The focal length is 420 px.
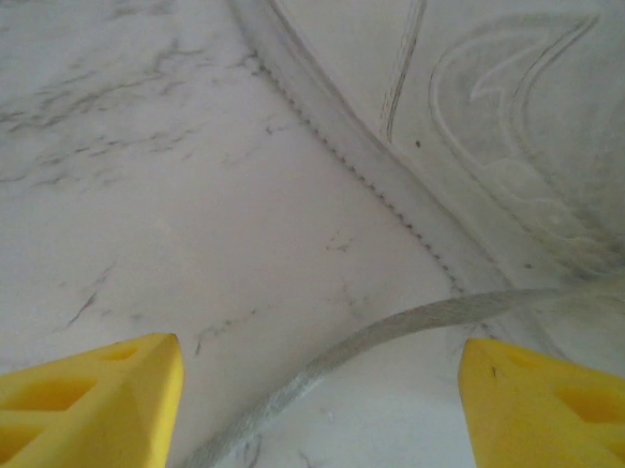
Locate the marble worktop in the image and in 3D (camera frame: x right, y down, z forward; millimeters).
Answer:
(137, 187), at (-61, -16, 148)

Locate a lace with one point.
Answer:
(341, 353)

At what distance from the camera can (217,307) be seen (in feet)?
0.468

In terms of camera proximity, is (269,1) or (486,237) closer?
(486,237)

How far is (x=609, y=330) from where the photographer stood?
95 millimetres

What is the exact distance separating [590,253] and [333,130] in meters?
0.087

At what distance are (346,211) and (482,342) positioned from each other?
0.076m

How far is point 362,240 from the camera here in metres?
0.151

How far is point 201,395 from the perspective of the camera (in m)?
0.137

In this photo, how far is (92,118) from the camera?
0.151 meters

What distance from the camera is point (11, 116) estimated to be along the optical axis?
0.149m

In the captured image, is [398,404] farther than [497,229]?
Yes

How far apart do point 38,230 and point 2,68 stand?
63mm

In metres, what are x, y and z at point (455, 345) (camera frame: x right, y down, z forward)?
(0.050, 0.039, 0.147)

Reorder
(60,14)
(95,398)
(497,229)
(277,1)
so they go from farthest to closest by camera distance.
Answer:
(60,14) > (277,1) > (497,229) > (95,398)

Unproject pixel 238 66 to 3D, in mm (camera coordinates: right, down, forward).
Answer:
(-28, -64, 159)

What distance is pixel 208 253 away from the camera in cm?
14.6

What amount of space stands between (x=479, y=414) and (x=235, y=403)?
0.266ft

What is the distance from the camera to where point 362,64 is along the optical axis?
12.0 centimetres
